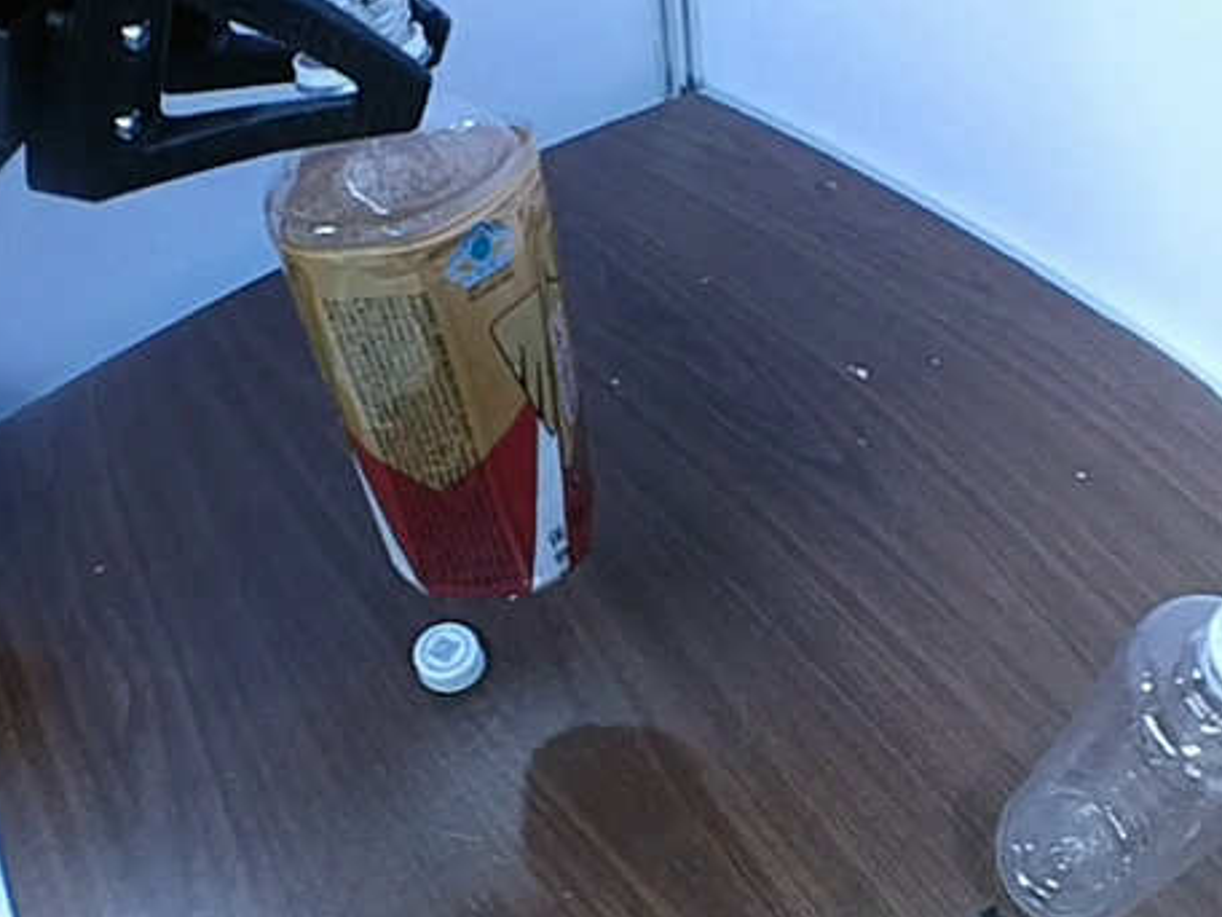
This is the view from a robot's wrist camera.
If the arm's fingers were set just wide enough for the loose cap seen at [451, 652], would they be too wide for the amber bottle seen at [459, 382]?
no
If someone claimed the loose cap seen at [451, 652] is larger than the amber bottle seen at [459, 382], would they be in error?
yes
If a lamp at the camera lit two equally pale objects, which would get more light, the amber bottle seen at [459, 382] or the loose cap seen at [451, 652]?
the amber bottle
